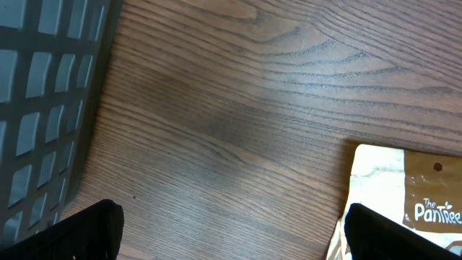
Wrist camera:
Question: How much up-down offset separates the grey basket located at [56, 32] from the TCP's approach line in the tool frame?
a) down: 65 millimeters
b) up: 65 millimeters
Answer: b) up: 65 millimeters

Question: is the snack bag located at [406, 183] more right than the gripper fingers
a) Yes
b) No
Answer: a) Yes

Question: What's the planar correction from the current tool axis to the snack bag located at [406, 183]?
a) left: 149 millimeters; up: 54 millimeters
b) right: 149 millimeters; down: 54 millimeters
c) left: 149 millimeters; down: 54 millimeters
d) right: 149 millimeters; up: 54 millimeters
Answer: b) right: 149 millimeters; down: 54 millimeters

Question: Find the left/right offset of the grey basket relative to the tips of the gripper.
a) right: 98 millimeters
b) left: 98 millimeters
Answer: b) left: 98 millimeters

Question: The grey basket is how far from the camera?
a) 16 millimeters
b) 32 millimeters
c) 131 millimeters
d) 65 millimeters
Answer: c) 131 millimeters

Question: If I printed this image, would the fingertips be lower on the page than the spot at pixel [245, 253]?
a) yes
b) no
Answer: b) no

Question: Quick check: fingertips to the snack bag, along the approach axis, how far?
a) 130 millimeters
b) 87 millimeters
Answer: b) 87 millimeters

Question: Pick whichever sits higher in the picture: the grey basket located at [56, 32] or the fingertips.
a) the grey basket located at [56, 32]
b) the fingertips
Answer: a) the grey basket located at [56, 32]

